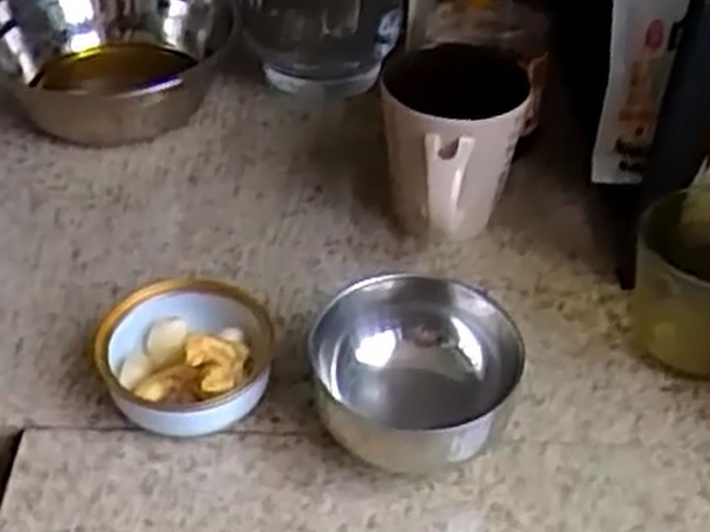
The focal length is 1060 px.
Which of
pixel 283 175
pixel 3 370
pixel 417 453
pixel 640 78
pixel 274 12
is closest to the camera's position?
pixel 417 453

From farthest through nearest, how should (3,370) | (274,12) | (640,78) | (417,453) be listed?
(274,12) > (640,78) > (3,370) > (417,453)

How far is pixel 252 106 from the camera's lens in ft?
2.780

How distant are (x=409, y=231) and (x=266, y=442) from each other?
0.200 metres

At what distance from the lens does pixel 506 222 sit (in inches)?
28.92

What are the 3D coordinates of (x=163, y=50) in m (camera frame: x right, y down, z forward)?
(-0.159, -0.180, 0.869)

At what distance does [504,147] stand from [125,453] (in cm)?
30.2

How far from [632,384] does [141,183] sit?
1.210 feet

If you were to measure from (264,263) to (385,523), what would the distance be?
22.0cm

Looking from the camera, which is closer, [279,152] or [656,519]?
[656,519]

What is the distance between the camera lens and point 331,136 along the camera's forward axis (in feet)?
2.653

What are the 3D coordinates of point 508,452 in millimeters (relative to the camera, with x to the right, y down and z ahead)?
(84, 102, 591)

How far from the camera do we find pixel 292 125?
2.712 ft

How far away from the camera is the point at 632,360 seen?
64.7 centimetres

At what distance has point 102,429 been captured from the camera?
1.927 feet

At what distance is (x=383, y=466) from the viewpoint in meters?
0.558

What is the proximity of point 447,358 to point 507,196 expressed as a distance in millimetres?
196

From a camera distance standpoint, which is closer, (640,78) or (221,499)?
(221,499)

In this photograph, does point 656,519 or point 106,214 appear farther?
point 106,214

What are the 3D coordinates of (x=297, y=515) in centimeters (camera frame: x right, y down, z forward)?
(-3.0, 13.0, 55.3)

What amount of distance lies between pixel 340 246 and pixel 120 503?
0.244 m

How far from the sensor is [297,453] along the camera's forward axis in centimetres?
58.8

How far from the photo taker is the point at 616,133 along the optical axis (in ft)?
2.396
